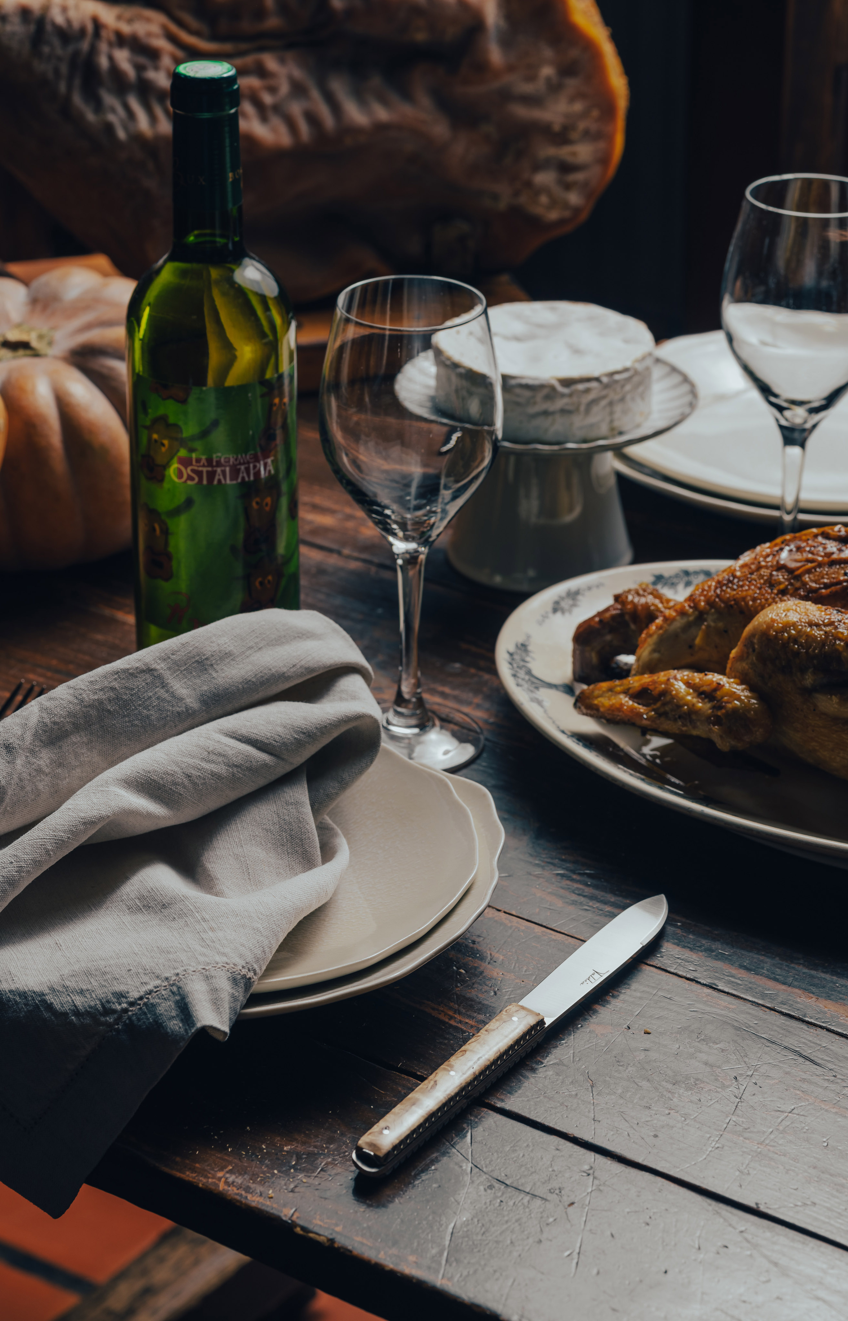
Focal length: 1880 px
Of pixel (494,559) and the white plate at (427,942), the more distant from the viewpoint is pixel (494,559).
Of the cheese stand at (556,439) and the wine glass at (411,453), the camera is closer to the wine glass.
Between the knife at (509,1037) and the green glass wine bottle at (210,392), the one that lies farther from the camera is the green glass wine bottle.
